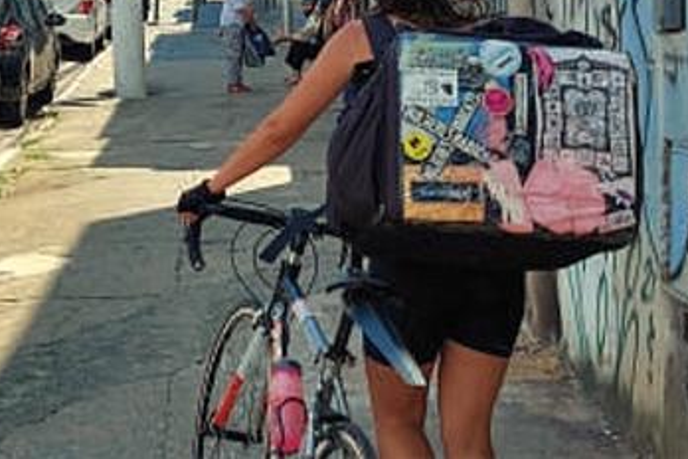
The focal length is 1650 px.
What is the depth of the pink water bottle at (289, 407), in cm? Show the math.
Edge pixels: (287, 359), (286, 456)
True size: about 23.8 cm
Size in pixels = sqrt((287 - 286)^2 + (456 - 359)^2) = 97 px
Depth = focal length * true size / size in pixels = 1650 * 23.8 / 97 = 404.8 cm
